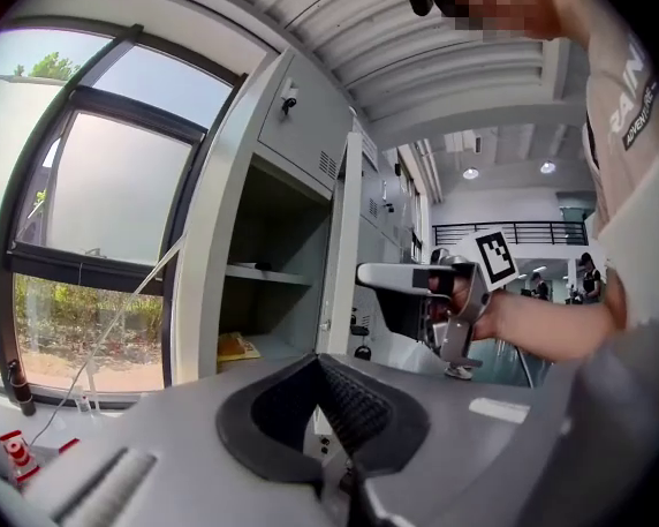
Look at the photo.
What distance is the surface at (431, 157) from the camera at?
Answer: approx. 453.5 cm
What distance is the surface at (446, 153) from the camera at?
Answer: approx. 465.8 cm
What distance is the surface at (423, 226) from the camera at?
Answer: approx. 579.8 cm
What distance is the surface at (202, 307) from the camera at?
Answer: approx. 21.4 cm
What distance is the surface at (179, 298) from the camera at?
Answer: approx. 40.9 cm
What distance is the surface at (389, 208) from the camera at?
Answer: approx. 74.5 cm
